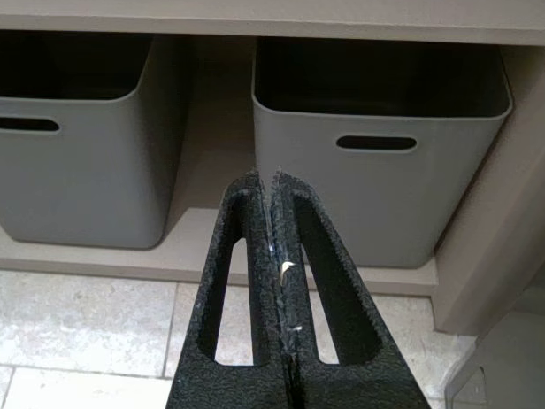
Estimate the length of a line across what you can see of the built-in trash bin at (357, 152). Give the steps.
Real size ≈ 22.9 cm
Opposite edges: (256, 149), (481, 157)
Apparent size = √((481 - 256)² + (157 - 149)²) = 225 px
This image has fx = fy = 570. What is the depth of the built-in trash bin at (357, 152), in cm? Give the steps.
Distance from the camera = focal length × real size / apparent size = 570 × 22.9 / 225 = 58.0 cm
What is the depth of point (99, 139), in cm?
62.0
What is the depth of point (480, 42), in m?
0.465
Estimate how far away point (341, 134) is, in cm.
56.6
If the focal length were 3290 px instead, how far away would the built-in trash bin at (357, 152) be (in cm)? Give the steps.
Distance from the camera = focal length × real size / apparent size = 3290 × 22.9 / 225 = 334.8 cm
